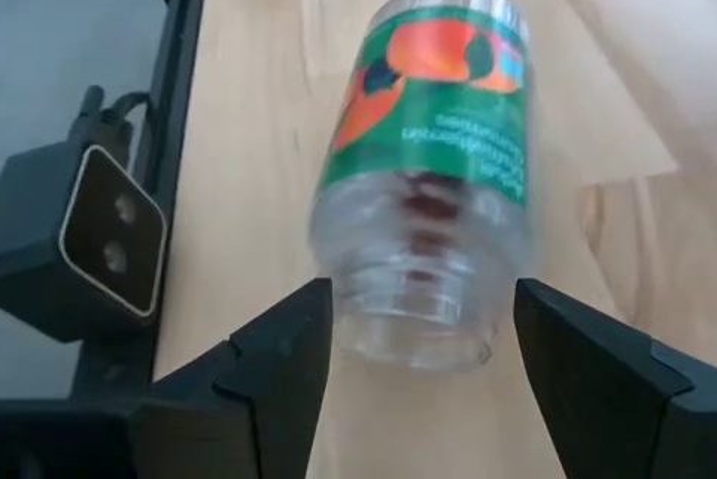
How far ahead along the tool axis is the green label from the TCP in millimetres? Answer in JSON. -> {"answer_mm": 35}
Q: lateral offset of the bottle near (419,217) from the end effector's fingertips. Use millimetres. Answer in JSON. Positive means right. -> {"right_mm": -2}
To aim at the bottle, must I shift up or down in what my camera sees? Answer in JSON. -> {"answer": "up"}
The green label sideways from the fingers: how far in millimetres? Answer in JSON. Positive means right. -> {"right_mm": 3}
